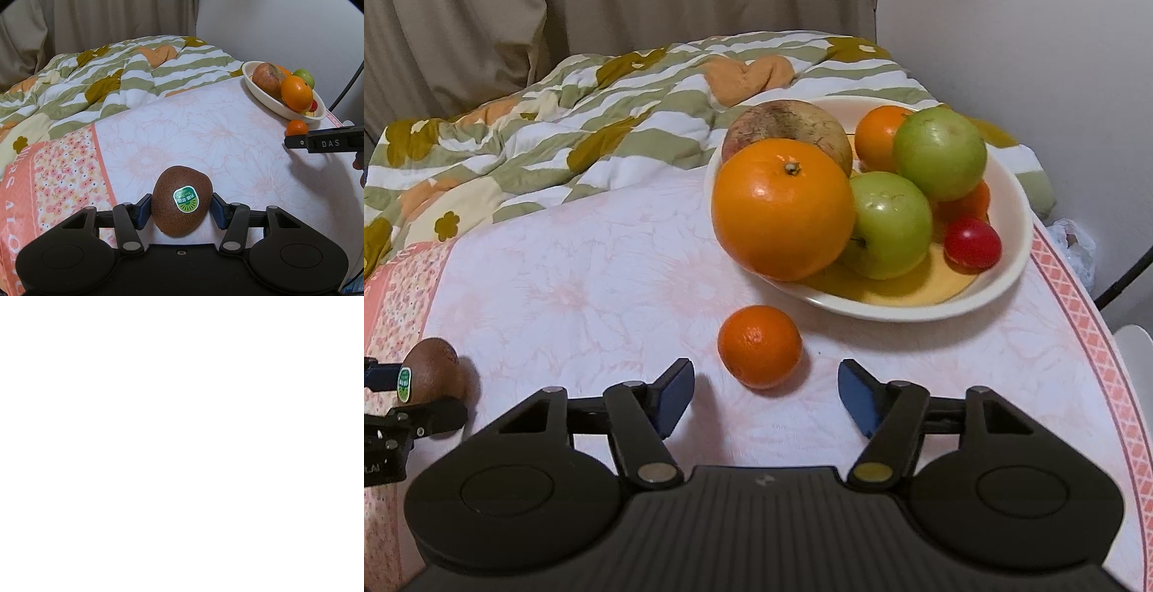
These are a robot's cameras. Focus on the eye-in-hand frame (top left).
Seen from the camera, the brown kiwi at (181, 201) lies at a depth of 13 centimetres.
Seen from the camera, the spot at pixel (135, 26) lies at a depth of 96 centimetres.
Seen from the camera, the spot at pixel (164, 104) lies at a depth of 25 centimetres.
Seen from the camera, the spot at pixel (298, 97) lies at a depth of 19 centimetres.
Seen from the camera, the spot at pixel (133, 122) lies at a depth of 23 centimetres.
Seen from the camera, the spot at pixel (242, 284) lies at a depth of 4 centimetres.
